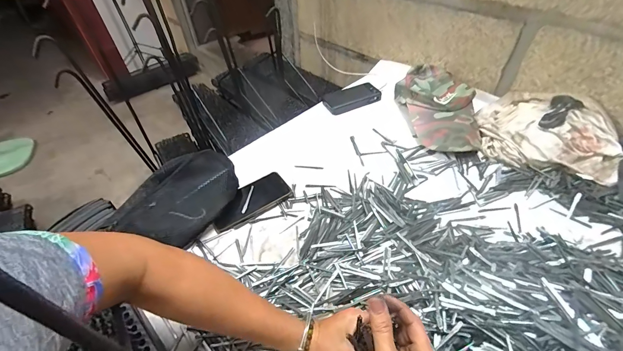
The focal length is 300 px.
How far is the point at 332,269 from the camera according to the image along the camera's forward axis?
0.505m

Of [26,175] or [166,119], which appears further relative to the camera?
[166,119]

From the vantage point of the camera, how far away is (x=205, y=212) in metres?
0.584

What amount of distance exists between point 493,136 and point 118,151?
180.3cm

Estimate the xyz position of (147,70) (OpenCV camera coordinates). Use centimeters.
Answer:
(-114.6, -73.4, 210.8)

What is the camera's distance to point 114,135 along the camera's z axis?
1.695 m

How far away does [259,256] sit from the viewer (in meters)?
0.529

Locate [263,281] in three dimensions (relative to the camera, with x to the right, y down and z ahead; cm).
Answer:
(-7.9, 17.4, 49.5)

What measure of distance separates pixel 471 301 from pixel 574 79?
64.5cm

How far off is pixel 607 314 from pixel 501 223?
0.698 feet

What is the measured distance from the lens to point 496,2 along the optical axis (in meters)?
0.747

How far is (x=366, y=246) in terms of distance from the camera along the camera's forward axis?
1.735 feet

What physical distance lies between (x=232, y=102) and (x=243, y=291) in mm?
1008

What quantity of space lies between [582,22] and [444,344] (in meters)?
0.741

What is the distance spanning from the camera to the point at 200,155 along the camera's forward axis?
59.4cm

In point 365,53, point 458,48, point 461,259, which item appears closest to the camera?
point 461,259

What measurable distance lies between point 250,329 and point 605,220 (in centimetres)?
64.8

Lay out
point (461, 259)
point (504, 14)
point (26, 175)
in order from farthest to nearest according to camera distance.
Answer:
1. point (26, 175)
2. point (504, 14)
3. point (461, 259)

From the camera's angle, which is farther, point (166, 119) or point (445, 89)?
point (166, 119)

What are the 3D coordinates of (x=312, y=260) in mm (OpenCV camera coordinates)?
(2, 146, 518)

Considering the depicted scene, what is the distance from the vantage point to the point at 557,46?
2.309ft

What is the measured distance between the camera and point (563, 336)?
345mm

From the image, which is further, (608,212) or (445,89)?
(445,89)
